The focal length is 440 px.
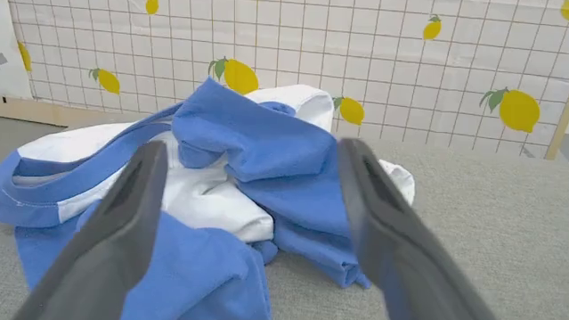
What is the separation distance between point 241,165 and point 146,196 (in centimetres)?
19.4

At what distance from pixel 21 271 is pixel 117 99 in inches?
32.90

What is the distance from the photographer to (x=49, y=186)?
0.938 feet

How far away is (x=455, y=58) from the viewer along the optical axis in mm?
885

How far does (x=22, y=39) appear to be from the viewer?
39.06 inches

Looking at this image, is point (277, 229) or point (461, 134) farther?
point (461, 134)

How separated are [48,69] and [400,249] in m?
1.159

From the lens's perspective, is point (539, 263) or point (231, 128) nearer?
point (231, 128)

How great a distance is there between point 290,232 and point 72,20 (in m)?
0.900

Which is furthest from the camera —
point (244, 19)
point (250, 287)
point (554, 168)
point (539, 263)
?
point (244, 19)

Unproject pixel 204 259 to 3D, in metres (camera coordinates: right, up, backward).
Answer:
(-0.045, -0.055, -0.244)

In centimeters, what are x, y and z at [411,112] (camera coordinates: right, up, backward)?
(26.8, 10.3, -95.9)

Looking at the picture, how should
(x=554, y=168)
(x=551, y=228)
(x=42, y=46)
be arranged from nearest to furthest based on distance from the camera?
(x=551, y=228)
(x=554, y=168)
(x=42, y=46)

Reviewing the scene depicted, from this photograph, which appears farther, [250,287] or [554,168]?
[554,168]

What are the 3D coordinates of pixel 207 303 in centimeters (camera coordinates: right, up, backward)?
(-4.5, -8.2, -25.3)

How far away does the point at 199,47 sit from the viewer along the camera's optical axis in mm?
943

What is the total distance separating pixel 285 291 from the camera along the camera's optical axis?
0.938ft

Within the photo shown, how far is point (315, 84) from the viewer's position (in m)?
0.945

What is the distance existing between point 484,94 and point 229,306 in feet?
2.693

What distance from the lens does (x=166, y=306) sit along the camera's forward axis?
23.4cm

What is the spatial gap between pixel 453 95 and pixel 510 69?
0.370 feet

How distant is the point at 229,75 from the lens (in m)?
0.961

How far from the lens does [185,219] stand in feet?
0.947
